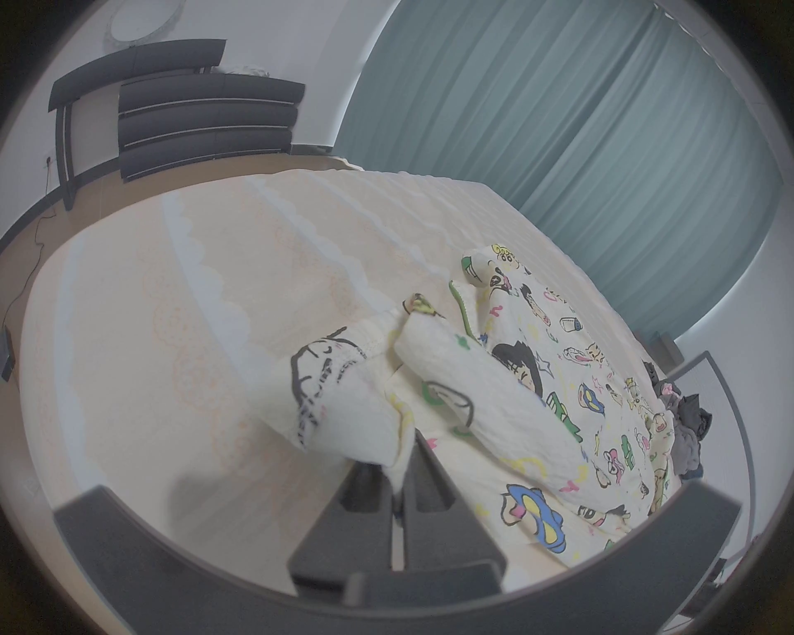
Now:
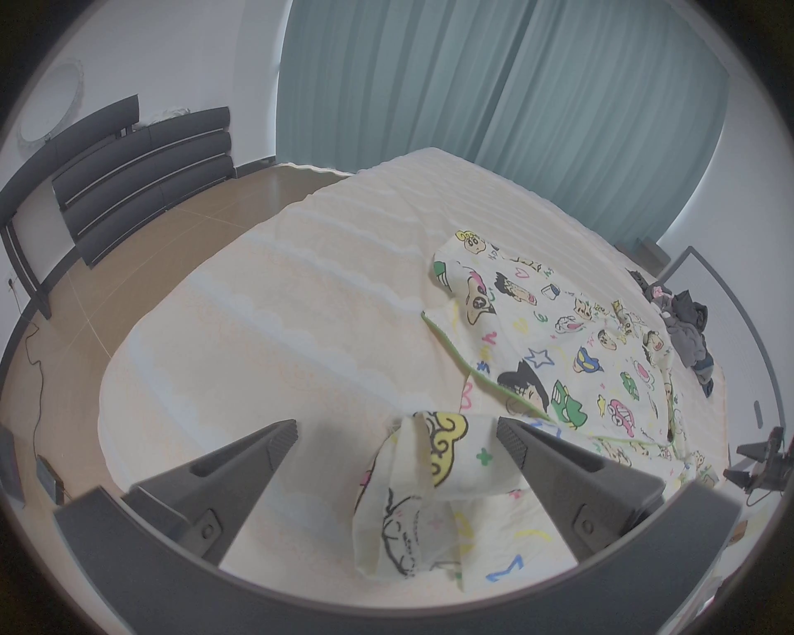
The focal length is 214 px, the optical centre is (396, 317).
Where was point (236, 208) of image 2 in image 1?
hidden
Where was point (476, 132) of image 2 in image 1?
[529, 183]
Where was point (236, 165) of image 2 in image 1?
[293, 142]
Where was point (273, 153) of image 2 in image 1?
[331, 144]
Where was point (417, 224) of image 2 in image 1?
[435, 228]
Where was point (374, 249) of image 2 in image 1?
[369, 229]
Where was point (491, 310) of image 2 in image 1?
moved
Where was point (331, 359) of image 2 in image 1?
[220, 322]
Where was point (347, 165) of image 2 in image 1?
hidden
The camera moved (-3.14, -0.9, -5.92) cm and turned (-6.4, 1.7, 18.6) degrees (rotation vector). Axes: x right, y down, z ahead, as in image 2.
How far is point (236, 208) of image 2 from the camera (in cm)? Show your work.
In image 1: hidden, so can't triangulate
Depth by eye ≈ 100.4 cm
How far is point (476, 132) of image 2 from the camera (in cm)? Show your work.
In image 1: (529, 183)
Lens distortion: too large to triangulate
Depth by eye ≈ 105.1 cm
